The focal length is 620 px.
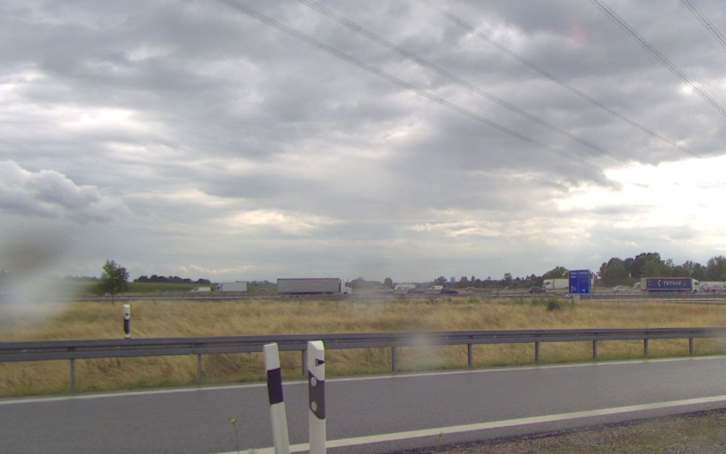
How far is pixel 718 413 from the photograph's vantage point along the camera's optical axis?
23.3 feet

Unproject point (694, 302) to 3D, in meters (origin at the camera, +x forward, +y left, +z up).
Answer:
(67.24, -38.45, -8.24)

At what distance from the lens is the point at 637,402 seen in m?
7.63

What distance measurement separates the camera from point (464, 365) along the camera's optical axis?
12.6 metres

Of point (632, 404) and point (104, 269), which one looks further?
point (104, 269)

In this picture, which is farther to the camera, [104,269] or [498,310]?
[104,269]

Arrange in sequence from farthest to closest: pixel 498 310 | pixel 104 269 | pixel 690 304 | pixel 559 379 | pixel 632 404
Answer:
pixel 104 269 → pixel 690 304 → pixel 498 310 → pixel 559 379 → pixel 632 404

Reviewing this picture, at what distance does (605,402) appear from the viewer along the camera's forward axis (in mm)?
7682

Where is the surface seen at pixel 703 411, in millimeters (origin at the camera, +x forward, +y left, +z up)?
(7256, -4328, -2243)

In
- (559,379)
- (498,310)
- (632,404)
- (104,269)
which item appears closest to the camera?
(632,404)

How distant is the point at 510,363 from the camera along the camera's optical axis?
42.5 ft

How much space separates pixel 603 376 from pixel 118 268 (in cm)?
8098

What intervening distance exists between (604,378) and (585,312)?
107ft

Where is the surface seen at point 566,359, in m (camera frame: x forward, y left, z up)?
(13.78, -4.74, -2.95)

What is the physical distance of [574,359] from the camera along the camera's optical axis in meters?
13.6

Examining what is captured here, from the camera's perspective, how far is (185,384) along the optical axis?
10.4m

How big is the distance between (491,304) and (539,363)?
35791 mm

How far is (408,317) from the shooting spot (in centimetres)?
3926

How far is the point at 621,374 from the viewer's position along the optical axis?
10.7 m

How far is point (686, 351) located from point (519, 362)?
227 inches

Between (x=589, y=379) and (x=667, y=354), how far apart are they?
21.1 ft

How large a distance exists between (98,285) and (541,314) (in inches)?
2459
